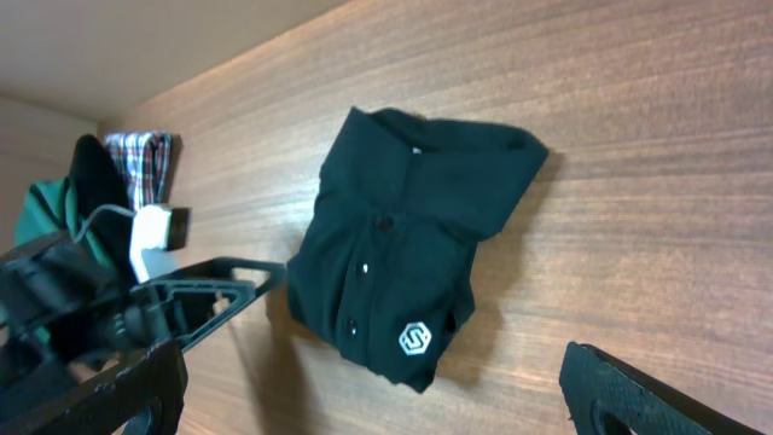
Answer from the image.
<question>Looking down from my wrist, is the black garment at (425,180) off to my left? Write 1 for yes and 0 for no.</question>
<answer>0</answer>
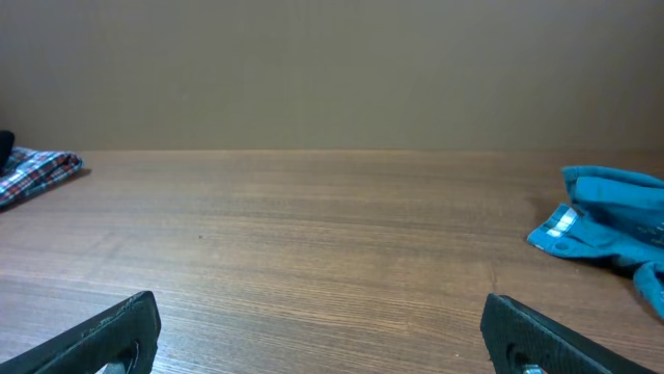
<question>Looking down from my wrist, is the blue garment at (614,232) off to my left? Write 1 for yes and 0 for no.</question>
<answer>0</answer>
